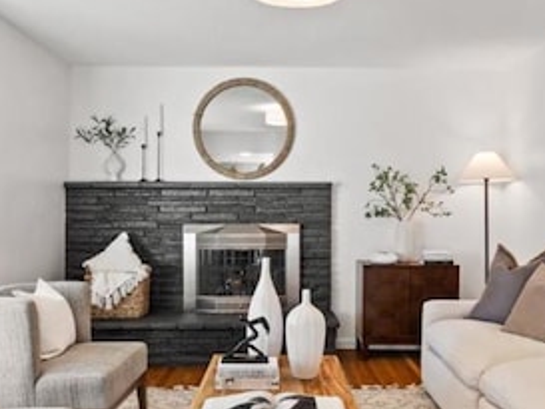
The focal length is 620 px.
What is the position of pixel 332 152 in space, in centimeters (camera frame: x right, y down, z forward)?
(52, -44, 533)

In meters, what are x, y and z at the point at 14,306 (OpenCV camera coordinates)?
(-1.15, 0.46, 2.80)

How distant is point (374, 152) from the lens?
5.33 metres

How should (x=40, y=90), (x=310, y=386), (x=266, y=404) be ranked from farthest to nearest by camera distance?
1. (x=40, y=90)
2. (x=310, y=386)
3. (x=266, y=404)

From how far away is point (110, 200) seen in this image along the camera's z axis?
5196mm

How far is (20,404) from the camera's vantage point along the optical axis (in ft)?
9.15

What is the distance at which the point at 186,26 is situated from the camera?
416 cm

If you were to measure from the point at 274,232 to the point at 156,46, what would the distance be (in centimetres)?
174

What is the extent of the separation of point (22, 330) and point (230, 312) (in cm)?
229

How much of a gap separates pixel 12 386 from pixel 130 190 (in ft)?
8.49

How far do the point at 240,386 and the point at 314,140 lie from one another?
3.12 m

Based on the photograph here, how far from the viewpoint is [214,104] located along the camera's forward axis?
5.30 meters

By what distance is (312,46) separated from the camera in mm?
4604

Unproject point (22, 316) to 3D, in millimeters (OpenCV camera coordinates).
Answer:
(-1117, 506, 2801)

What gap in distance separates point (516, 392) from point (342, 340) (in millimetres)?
2880

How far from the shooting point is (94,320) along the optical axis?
15.5 feet

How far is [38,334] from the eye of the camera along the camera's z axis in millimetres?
2882

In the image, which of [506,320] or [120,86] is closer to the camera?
[506,320]

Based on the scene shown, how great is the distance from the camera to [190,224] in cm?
521

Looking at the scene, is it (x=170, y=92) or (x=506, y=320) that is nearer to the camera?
(x=506, y=320)

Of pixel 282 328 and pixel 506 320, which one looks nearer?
pixel 282 328

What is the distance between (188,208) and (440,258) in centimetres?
211

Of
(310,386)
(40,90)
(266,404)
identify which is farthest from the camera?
(40,90)
